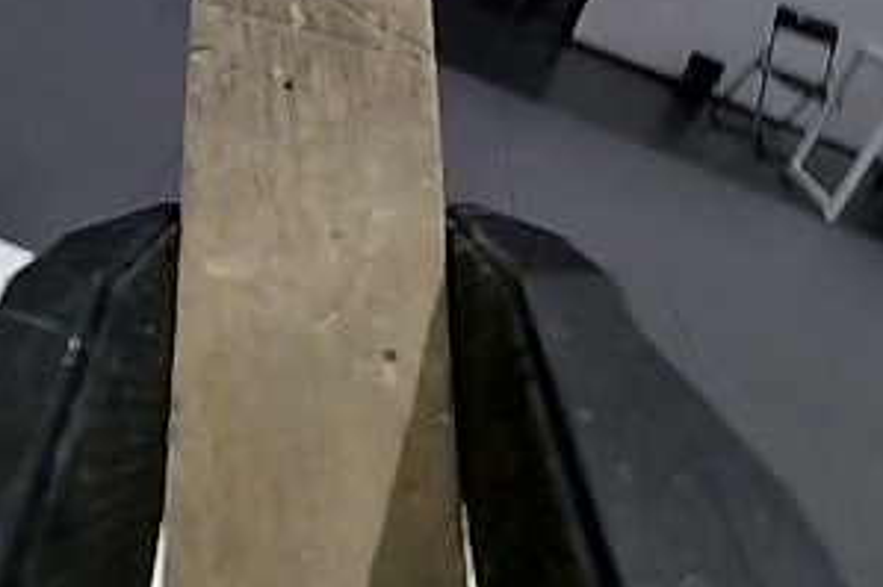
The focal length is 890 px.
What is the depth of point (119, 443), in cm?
7.2
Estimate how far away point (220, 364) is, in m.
0.087
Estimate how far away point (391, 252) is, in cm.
9.2
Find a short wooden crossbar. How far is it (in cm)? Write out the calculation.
Pixel: (305, 302)
Edges: (175, 312), (447, 312)
Apparent size = 447 - 175 = 272 px
Actual size: about 2.7 cm
Distance from the camera = focal length * actual size / apparent size = 890 * 2.7 / 272 = 8.8 cm
